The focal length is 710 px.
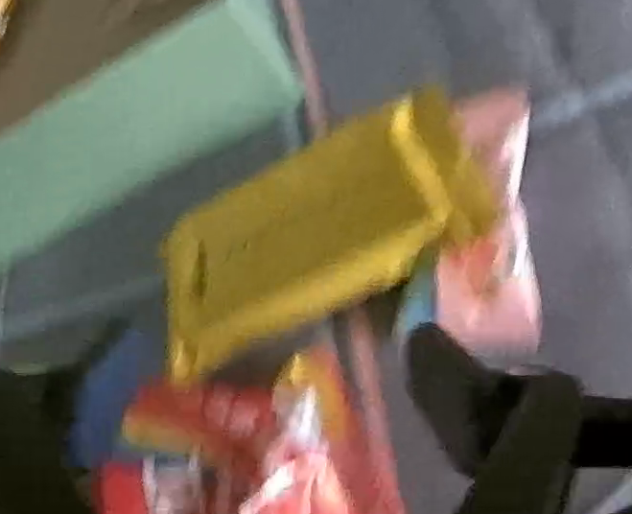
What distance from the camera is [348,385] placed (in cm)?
20.5

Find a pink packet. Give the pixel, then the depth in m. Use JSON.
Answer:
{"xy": [495, 242], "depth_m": 0.190}

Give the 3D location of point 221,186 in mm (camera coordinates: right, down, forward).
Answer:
(-35, -26, 258)

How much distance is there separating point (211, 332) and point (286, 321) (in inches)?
0.87

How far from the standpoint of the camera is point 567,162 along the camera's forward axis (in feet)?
0.671

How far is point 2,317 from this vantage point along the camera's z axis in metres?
0.276

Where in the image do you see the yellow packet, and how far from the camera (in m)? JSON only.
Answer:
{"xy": [313, 232], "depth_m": 0.205}

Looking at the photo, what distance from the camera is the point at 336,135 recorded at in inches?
8.55

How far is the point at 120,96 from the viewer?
0.231 metres

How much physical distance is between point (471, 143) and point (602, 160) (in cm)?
4.1

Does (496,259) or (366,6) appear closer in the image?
(496,259)

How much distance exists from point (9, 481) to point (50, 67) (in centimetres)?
30.6

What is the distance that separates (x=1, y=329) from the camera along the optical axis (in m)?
0.273

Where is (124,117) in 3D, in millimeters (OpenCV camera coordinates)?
(-67, -48, 240)

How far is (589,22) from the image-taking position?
0.724ft

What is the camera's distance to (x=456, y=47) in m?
0.239

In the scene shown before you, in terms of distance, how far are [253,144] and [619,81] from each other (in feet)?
0.433

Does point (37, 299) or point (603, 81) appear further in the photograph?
point (37, 299)

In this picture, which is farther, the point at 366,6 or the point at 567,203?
the point at 366,6
